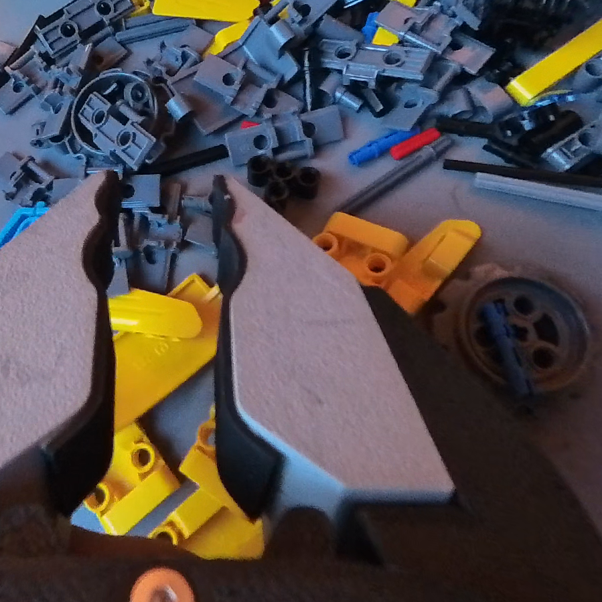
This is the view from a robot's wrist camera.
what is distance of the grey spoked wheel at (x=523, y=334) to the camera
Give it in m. roughly 0.164m
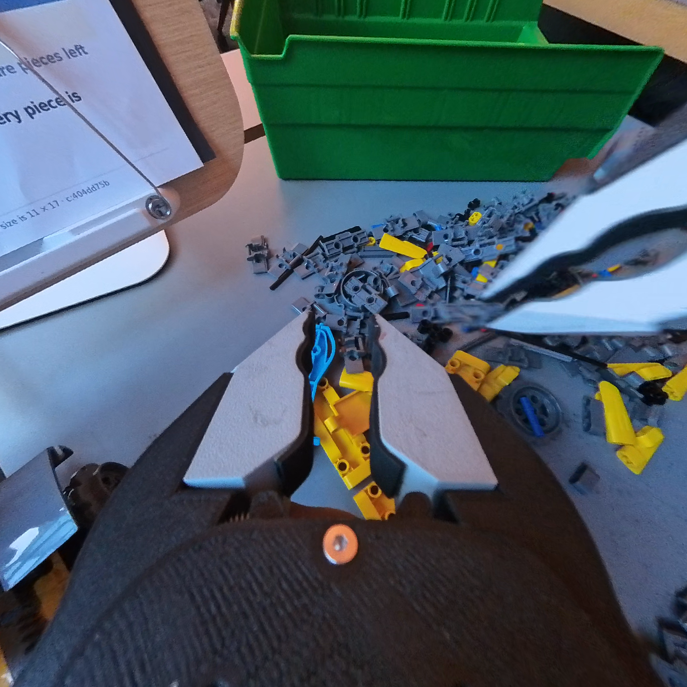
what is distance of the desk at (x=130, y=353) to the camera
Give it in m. roughly 0.196m
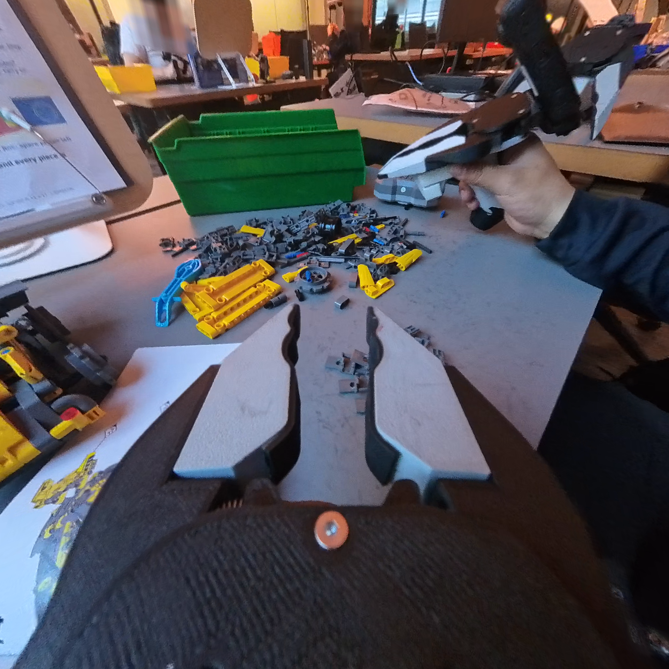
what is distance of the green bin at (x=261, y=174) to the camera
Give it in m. roughly 0.413m
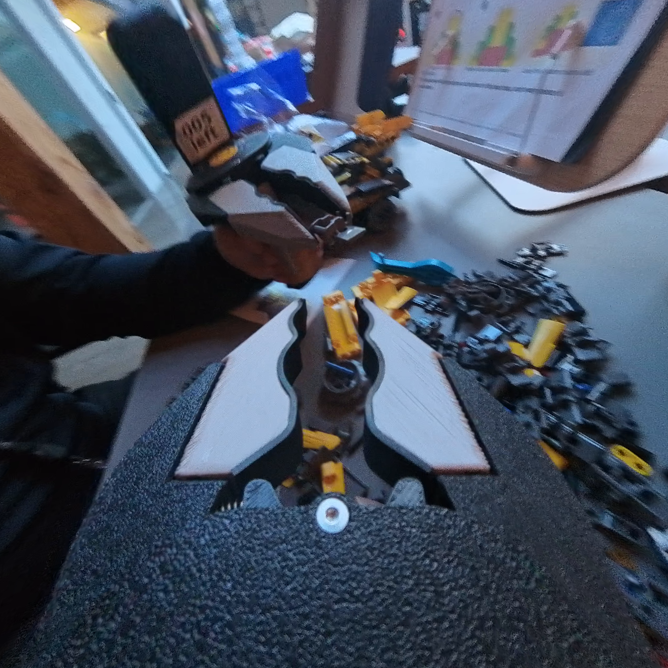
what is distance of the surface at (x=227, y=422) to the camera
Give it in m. roughly 0.074m
